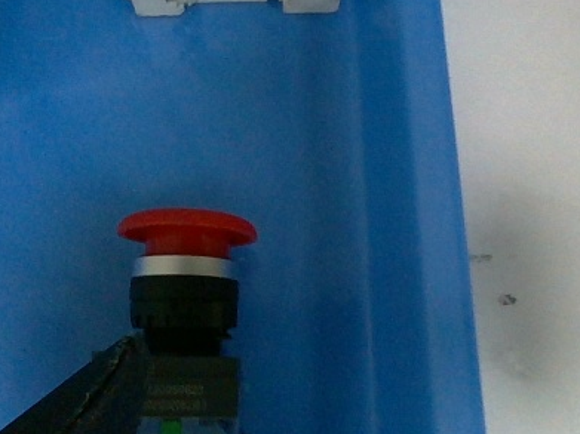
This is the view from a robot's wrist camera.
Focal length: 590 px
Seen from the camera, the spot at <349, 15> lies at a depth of 0.213 m.
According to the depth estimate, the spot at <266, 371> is 0.175 m from the camera.
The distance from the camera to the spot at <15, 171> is 0.190 m.
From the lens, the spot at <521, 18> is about 0.223 m away.
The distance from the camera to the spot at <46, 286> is 0.180 m.
